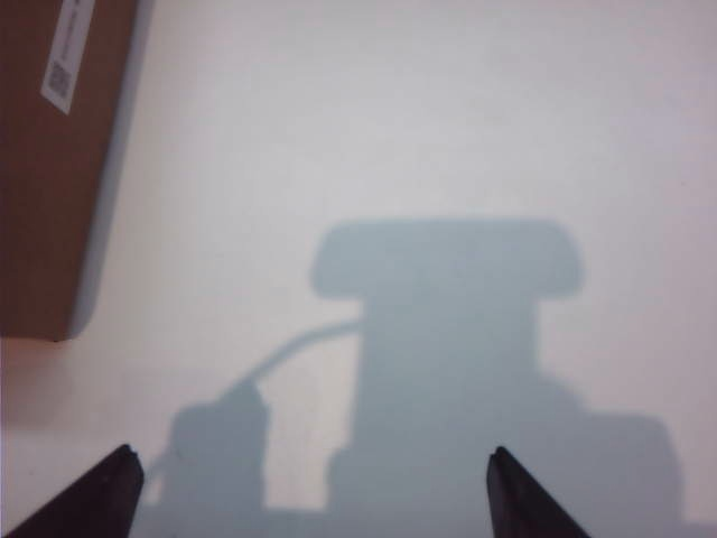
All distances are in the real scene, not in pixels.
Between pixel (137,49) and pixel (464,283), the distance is 14.4 centimeters.
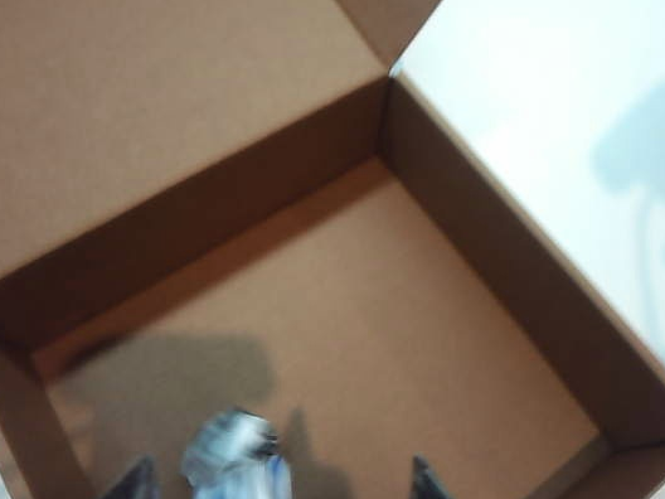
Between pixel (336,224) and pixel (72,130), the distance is 12.7 centimeters.
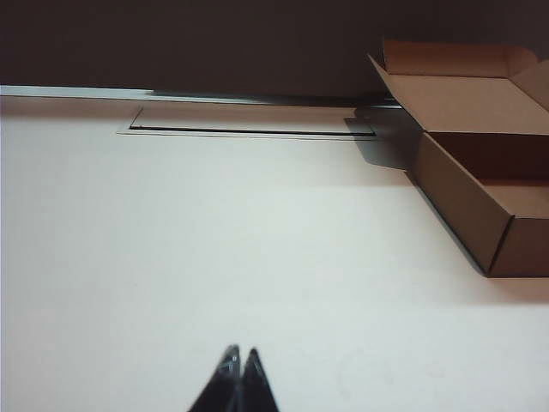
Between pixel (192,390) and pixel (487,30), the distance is 71.6 centimeters.
